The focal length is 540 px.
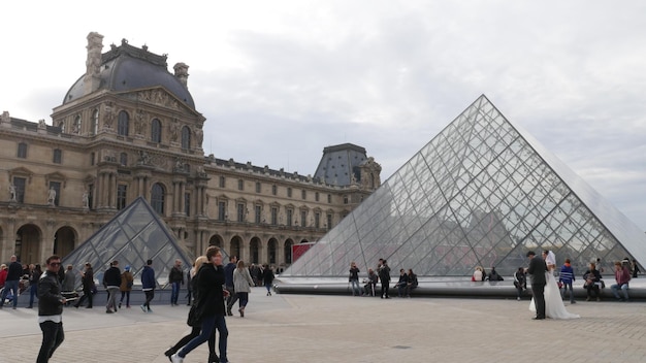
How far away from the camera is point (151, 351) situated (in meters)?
6.50

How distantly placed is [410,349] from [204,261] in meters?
2.62

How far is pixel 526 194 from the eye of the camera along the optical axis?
18.2 metres

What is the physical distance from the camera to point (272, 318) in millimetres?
10680

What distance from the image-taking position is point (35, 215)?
128 feet

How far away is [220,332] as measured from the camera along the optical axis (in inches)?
214

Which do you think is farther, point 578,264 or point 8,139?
point 8,139

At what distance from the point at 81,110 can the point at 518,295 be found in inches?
1625

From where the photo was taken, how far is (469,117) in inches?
931

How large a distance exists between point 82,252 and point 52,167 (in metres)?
29.0

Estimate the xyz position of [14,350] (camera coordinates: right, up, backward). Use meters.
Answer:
(-3.72, -2.04, -6.50)

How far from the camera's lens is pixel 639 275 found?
15.2m

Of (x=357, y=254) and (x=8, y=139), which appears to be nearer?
(x=357, y=254)

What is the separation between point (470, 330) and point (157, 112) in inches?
1690

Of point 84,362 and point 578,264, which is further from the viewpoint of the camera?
point 578,264

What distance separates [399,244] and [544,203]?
5043 millimetres

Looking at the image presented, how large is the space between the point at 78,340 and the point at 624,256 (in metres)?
14.1

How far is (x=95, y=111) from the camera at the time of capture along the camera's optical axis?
1735 inches

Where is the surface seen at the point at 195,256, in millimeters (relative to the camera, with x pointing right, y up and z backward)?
(-11634, -6830, -49125)

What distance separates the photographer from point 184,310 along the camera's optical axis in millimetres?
12375

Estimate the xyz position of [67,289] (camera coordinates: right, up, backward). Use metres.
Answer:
(-6.17, -2.61, -13.00)

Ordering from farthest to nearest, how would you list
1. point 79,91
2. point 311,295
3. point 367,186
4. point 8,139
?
point 367,186
point 79,91
point 8,139
point 311,295

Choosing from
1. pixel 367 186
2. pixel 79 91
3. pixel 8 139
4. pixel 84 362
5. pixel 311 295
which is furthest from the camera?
pixel 367 186
